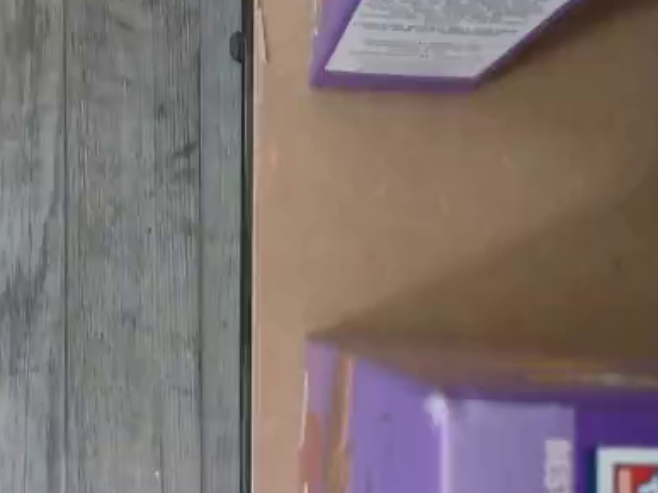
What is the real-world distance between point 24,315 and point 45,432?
0.042m

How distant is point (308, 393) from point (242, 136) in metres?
0.080

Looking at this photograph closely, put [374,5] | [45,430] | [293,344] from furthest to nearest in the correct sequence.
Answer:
[45,430] → [293,344] → [374,5]

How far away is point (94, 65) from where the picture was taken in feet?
1.185

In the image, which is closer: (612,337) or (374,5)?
(374,5)

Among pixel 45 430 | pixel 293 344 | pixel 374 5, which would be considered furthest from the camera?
pixel 45 430

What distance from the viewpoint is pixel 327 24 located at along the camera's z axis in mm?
254

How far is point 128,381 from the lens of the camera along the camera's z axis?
0.357 m

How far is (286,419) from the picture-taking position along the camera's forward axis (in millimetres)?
295

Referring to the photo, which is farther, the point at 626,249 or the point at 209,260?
the point at 209,260

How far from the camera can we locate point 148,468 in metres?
0.356

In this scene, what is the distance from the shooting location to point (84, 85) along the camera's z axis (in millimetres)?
361

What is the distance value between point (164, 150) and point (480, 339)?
0.134 m

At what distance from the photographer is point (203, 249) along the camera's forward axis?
363 millimetres

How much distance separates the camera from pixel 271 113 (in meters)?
0.299

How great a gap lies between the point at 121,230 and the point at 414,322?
0.118m

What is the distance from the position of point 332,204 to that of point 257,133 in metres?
0.030

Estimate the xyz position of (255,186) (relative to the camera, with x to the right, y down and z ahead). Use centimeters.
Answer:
(-2.1, -1.8, 29.8)

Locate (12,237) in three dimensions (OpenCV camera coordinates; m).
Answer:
(-0.110, -0.003, 0.354)

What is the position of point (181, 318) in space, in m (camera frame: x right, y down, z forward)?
(-0.053, 0.026, 0.361)

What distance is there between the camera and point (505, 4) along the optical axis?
0.712ft

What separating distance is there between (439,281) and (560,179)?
4.6 centimetres

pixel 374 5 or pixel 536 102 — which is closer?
pixel 374 5
